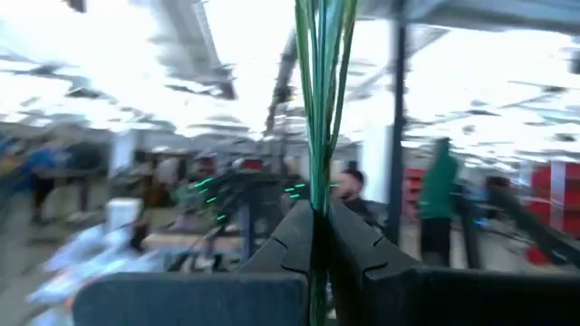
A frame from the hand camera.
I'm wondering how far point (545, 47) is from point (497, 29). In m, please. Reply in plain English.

As the crow flies, point (497, 29) to point (545, 47) is 0.528 meters.

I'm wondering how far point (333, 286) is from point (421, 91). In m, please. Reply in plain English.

As the crow flies, point (421, 91) to point (333, 286) is 3.578 meters.

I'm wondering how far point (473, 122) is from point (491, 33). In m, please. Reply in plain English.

As the crow flies, point (491, 33) to point (473, 122) is 1.568 meters.

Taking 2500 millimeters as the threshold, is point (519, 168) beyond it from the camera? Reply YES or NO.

YES.

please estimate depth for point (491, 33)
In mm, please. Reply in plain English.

Point (491, 33) sits 2376 millimeters from the camera.

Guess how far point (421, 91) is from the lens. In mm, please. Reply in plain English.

From the viewpoint of this photo, point (421, 91) is 3248 millimeters away.

